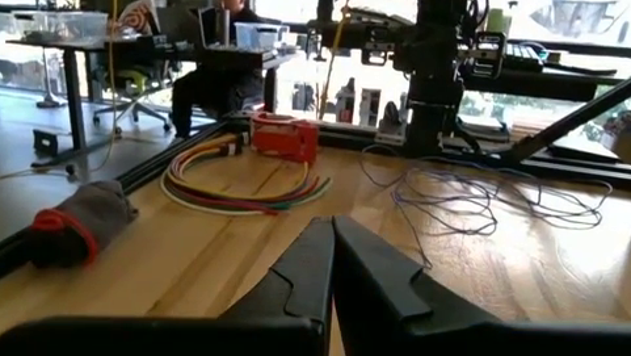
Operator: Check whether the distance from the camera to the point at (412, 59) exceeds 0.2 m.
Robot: Yes.
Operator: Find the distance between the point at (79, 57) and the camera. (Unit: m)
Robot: 3.072 m.
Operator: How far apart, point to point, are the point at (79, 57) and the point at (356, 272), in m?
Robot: 3.629 m.
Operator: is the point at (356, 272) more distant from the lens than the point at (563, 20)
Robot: No.
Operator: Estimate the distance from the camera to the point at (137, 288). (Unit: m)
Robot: 0.357 m.
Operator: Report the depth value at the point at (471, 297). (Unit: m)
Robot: 0.399 m.
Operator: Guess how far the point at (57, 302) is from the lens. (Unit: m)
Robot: 0.328 m.
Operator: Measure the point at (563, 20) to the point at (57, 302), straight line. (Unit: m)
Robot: 3.693 m.
